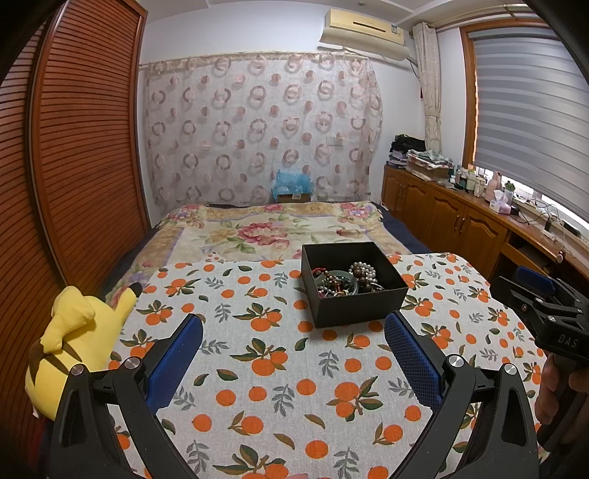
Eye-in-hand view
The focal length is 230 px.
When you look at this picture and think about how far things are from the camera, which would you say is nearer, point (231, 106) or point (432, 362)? point (432, 362)
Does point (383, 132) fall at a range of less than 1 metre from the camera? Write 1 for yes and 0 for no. 0
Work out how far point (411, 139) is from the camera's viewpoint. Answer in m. 1.82 metres
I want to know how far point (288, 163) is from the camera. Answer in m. 2.05 metres
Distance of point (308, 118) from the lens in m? 1.86 metres
